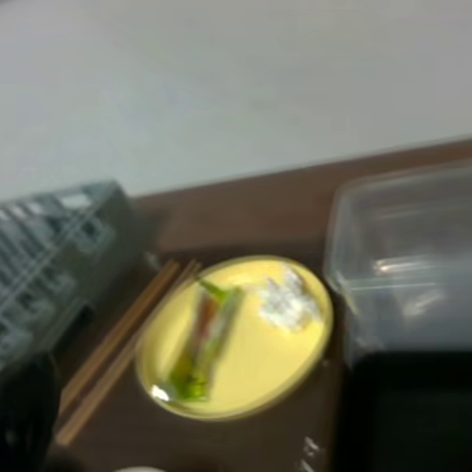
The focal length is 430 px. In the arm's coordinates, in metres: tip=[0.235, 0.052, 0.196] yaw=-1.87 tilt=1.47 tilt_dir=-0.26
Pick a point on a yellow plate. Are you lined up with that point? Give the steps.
Yellow plate: pixel (269, 355)
Going straight down, the gripper lands: below the image
Gap right in the image ≈ -0.067 m
Gap up in the image ≈ 0.203 m
Image right, in the arm's axes = (cos(yaw), sin(yaw)) = (cos(-1.87), sin(-1.87)) = (-0.295, -0.956)
Image up, in the arm's axes = (-sin(yaw), cos(yaw)) = (0.956, -0.295)
Move = gap right × image right + gap up × image up = -0.067 × (-0.295, -0.956) + 0.203 × (0.956, -0.295) = (0.214, 0.004) m
New position = tip + move = (0.235, 0.052) + (0.214, 0.004) = (0.449, 0.056) m
Length of the move = √(0.214² + 0.004²) = 0.214 m
Lined up (within 0.02 m)? 0.214 ≥ 0.02, so no
